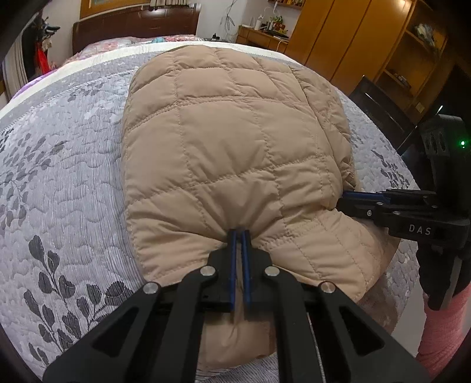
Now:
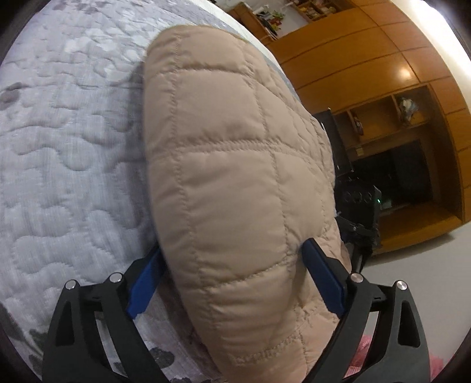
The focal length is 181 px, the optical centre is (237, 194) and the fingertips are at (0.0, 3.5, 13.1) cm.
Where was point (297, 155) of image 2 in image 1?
[222, 100]
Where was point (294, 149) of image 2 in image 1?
[219, 96]
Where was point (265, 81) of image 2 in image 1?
[193, 64]
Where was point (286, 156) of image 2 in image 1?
[199, 105]
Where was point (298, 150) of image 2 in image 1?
[227, 96]
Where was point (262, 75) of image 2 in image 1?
[188, 62]
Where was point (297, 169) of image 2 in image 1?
[209, 109]
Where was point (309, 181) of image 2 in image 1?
[230, 115]
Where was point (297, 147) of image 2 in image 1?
[225, 94]
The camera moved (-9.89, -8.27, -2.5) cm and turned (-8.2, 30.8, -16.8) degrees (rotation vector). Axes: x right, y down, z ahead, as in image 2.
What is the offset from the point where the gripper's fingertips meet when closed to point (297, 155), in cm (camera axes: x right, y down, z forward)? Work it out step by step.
Same point in image 1: (222, 100)
Lens distortion: large, but it has little effect on this depth
Without the rotation = (222, 100) rotated by (8.2, -30.8, 16.8) degrees = (146, 26)
Parallax in x = 146 - 297 = -151 px
Pixels from centre = 146 - 237 = -91 px
Depth = (focal length * move right - pixels from centre * move ahead) / parallax = (181 * (-9.89) - (-91) * (-2.5)) / (-151) = (-1790.09 - 227.5) / (-151) = -2017.59 / (-151) = 13.4 cm
Right of the camera ≈ 4.8 cm
Down from the camera ≈ -3.0 cm
Offset = (right, down, depth) - fingertips = (4.8, -3.0, 13.4) - (0.0, 3.5, 13.1) = (4.8, -6.5, 0.3) cm
Would the fingertips close on that exact spot? no
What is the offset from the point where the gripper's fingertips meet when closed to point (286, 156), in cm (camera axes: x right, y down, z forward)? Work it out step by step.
Same point in image 1: (199, 105)
Lens distortion: large, but it has little effect on this depth
Without the rotation = (199, 105) rotated by (8.2, -30.8, 16.8) degrees = (110, 9)
Parallax in x = 110 - 286 = -176 px
Pixels from centre = 110 - 237 = -127 px
Depth = (focal length * move right - pixels from centre * move ahead) / parallax = (181 * (-9.89) - (-127) * (-2.5)) / (-176) = (-1790.09 - 317.5) / (-176) = -2107.59 / (-176) = 12.0 cm
Right of the camera ≈ 3.4 cm
Down from the camera ≈ -2.6 cm
Offset = (right, down, depth) - fingertips = (3.4, -2.6, 12.0) - (0.0, 3.5, 13.1) = (3.4, -6.1, -1.1) cm
Would the fingertips close on that exact spot? no
